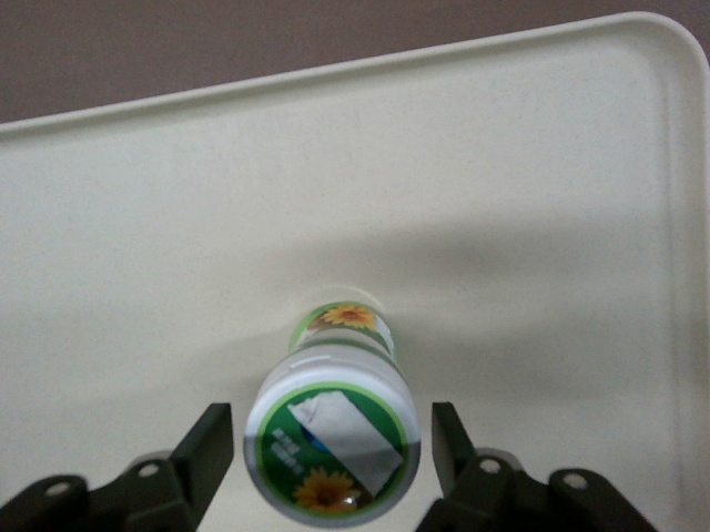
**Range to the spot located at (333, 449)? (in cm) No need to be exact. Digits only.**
13

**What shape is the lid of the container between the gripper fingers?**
The lid is round.

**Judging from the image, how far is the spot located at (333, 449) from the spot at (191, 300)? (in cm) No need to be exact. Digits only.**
11

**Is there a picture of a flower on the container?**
Yes, a yellow-orange one.

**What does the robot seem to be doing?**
Picking up or placing a container

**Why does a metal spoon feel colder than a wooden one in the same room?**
Metal conducts heat away from your hand faster than wood does.

